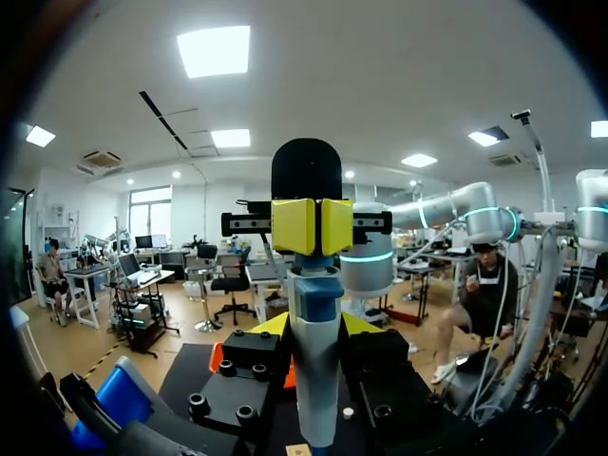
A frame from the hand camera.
How far is the spot at (153, 229) from me, looking through this camera, in meters? Format: JSON
Answer: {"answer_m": 4.38}
Find the depth of the spot at (258, 175). (Unit: meters) Format: JSON
Answer: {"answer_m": 4.70}
What's the camera's distance to the spot at (417, 126), in meters? Format: JSON
Answer: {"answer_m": 2.36}
Which of the spot at (433, 275) and the spot at (180, 142) is the camera farther from? Format: JSON
Answer: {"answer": "spot at (433, 275)"}
Straight-line distance, the spot at (417, 126) to the spot at (433, 275), in meters? Format: JSON
Answer: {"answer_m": 3.45}
Distance of the spot at (180, 142) relative to the spot at (153, 229), in meters? Format: JSON
Answer: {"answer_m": 3.33}
What distance separates the spot at (355, 154) from the camera, in meters? Format: JSON
Answer: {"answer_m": 3.75}
From the camera, how far is the spot at (241, 86), in meters? Format: JSON
Answer: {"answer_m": 1.54}
